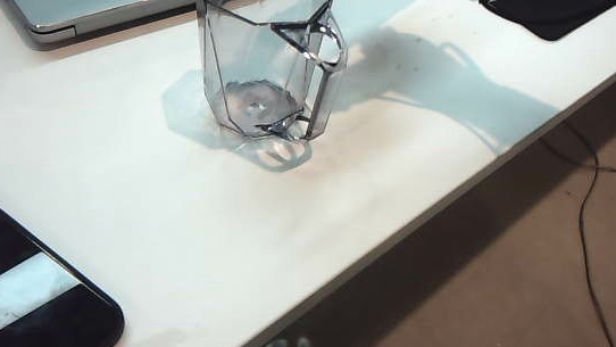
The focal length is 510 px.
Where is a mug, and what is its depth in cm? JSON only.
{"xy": [266, 41], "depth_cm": 28.9}
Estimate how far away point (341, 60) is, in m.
0.287
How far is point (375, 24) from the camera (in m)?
0.478
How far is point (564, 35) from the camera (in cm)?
52.4
